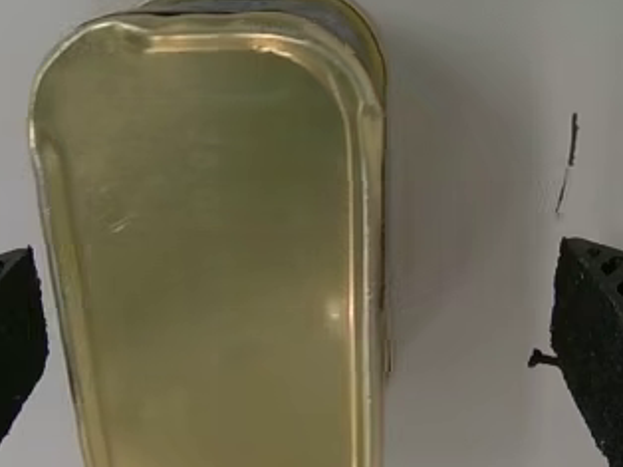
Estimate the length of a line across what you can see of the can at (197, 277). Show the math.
Actual span ≈ 5.0 cm
Opposite edges: (54, 277), (381, 277)
Apparent span = 381 - 54 = 327 px
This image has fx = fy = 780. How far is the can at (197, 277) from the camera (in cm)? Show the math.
Depth = focal length × actual span / apparent span = 780 × 5.0 / 327 = 11.9 cm
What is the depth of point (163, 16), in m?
0.106
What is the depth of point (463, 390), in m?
0.179
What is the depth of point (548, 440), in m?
0.183
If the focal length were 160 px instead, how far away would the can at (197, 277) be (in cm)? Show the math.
Depth = focal length × actual span / apparent span = 160 × 5.0 / 327 = 2.4 cm
